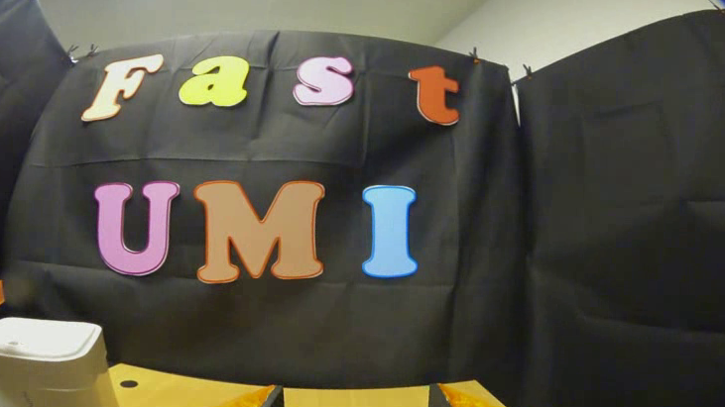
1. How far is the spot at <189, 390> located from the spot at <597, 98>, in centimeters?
146 cm
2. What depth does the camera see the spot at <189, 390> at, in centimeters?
60 cm
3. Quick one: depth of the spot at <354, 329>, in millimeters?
807 mm
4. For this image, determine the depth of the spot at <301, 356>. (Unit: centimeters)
77 cm
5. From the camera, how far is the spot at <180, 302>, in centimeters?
75 cm
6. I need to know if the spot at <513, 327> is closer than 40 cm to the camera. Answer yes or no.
no
